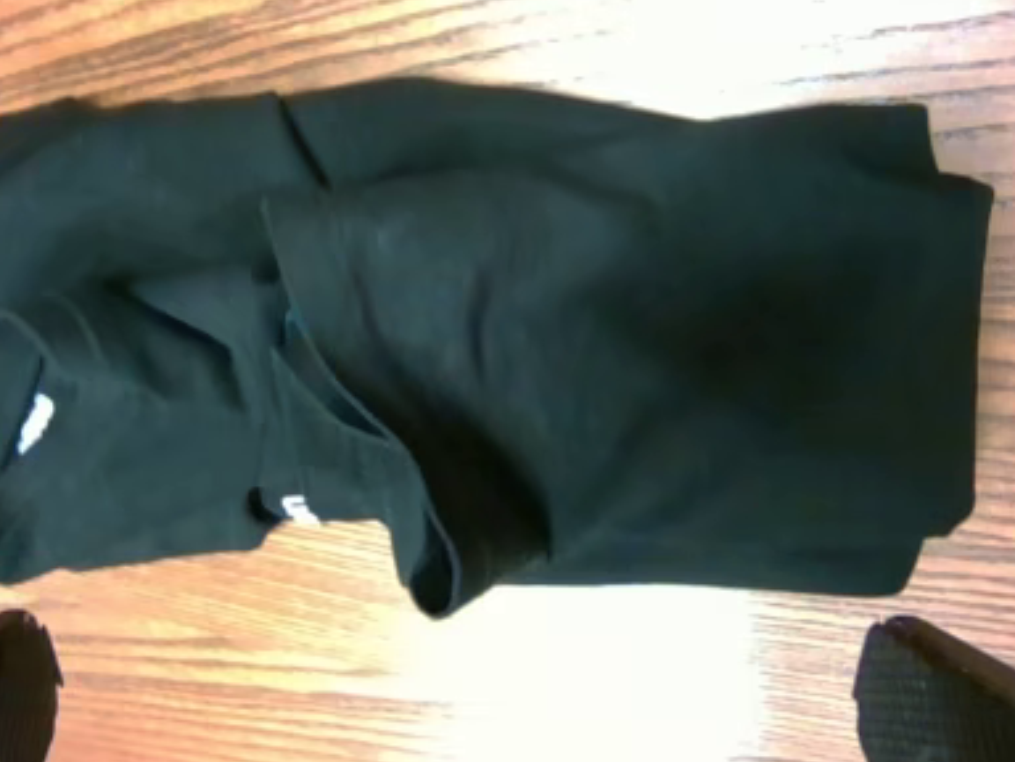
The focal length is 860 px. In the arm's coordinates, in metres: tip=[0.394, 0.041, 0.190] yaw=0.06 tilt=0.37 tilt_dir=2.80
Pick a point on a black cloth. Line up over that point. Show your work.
Black cloth: at (559, 332)
Spot straight below the gripper: (655, 307)
Error right in the image ≈ -0.026 m
Error up in the image ≈ -0.007 m
Image right, in the arm's axes = (cos(yaw), sin(yaw)) = (cos(0.06), sin(0.06)) = (0.998, 0.060)
Image up, in the arm's axes = (-sin(yaw), cos(yaw)) = (-0.060, 0.998)
Move = error right × image right + error up × image up = -0.026 × (0.998, 0.060) + (-0.007) × (-0.060, 0.998) = (-0.026, -0.009) m
Goal = tip + move = (0.394, 0.041) + (-0.026, -0.009) = (0.368, 0.032) m
Length of the move = √((-0.026)² + (-0.009)²) = 0.028 m
Lined up to begin with (within 0.02 m)? 0.028 ≥ 0.02, so no
